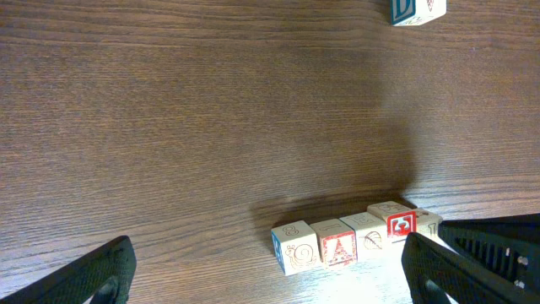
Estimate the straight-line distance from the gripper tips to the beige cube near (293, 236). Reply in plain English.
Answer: 13.2 centimetres.
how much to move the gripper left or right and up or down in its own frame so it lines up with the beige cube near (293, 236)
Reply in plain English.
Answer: Go 1.9 centimetres right and 8.6 centimetres down.
